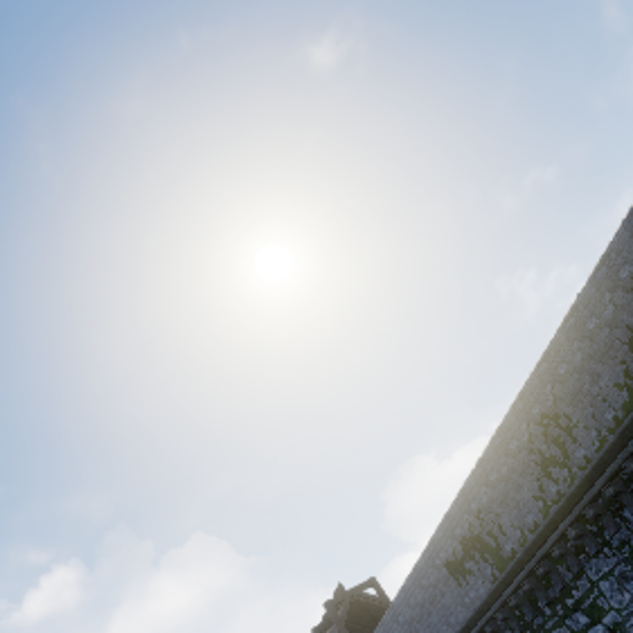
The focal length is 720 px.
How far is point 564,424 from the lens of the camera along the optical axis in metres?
17.8

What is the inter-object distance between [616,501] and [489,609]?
679cm

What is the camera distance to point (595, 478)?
17525 millimetres

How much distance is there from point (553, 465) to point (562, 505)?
1075mm

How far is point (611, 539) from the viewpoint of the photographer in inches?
713

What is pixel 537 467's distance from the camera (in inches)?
744

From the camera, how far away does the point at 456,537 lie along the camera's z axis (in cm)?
2256

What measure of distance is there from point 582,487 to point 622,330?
4.40 meters

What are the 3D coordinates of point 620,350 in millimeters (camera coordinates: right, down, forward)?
(6510, 798, 15975)

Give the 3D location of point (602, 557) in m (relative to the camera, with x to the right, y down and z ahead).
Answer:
(7.21, 6.20, 18.49)

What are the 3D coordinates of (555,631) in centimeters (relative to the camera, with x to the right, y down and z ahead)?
(678, 910, 2062)

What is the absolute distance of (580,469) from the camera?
58.1ft

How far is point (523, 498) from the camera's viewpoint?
19.6 meters

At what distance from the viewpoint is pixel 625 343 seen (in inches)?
623

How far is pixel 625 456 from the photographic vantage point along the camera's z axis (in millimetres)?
16627
